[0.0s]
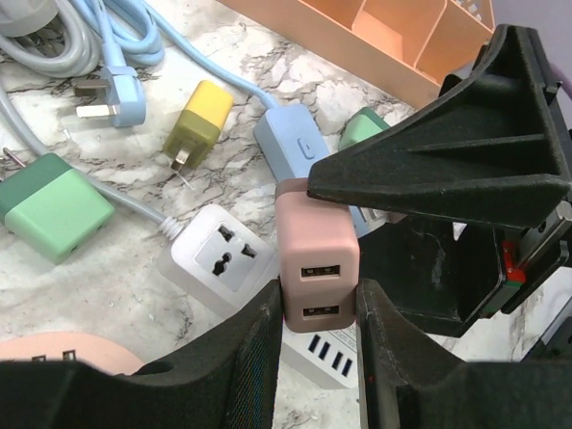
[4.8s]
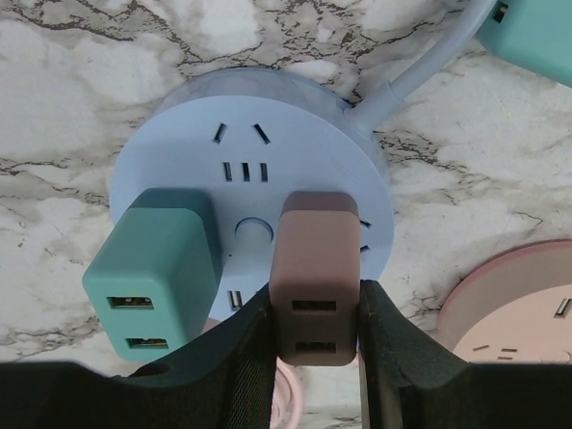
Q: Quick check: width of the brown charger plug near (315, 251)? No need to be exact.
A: 1 inch.
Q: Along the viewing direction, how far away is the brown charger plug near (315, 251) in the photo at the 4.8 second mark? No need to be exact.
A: 5 inches.
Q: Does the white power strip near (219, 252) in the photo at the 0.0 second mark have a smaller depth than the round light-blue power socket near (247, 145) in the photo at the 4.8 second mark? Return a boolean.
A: False
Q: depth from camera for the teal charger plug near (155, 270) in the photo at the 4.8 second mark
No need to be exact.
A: 5 inches.
